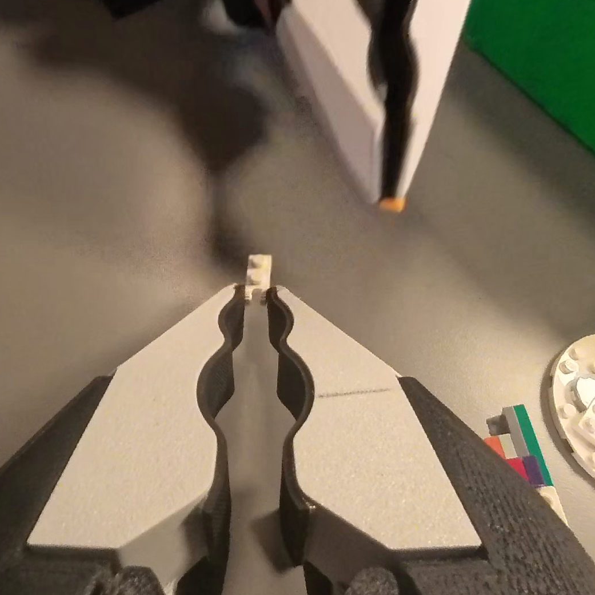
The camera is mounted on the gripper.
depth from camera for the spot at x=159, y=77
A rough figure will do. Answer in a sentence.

Along the camera's viewing axis, the spot at x=159, y=77 is 0.23 metres out.

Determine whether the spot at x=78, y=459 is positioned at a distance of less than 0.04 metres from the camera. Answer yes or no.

no

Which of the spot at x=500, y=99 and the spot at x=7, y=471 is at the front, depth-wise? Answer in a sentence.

Out of the spot at x=500, y=99 and the spot at x=7, y=471, closest to the camera is the spot at x=7, y=471.

